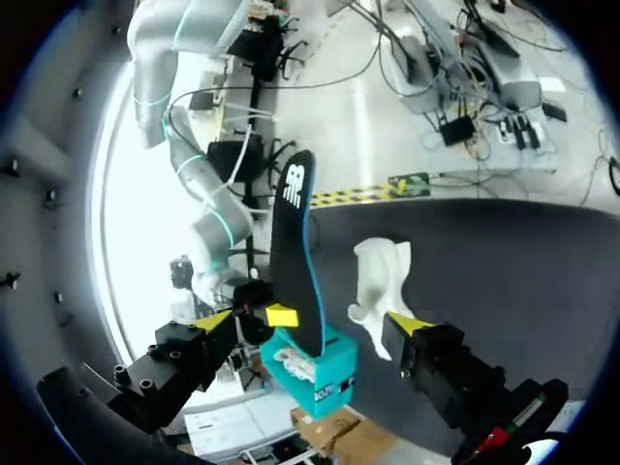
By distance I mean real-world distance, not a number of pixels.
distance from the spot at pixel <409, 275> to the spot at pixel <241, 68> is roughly 12.6 feet
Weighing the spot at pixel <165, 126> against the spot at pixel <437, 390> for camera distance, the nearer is the spot at pixel <437, 390>.
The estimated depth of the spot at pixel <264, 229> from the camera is 9.3 feet.
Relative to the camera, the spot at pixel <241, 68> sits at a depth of 8.0 feet.
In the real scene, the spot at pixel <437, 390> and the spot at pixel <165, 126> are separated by 2.2 feet, point to point.
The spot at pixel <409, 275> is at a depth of 1.3 feet.
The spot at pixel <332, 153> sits 5.5 feet from the camera.
